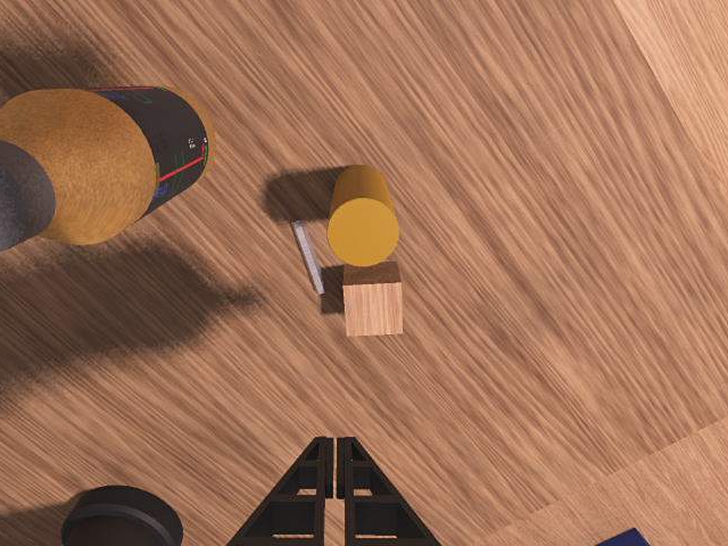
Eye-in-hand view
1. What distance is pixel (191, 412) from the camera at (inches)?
12.6
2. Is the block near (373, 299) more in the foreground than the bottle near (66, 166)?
No.
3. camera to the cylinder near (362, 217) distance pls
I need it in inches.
7.4
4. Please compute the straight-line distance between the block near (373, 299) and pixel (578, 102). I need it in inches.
5.8
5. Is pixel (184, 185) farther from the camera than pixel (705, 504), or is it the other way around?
pixel (705, 504)
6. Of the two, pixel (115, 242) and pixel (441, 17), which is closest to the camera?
pixel (441, 17)
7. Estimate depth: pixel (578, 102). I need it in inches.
9.8
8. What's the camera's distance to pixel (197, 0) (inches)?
8.8
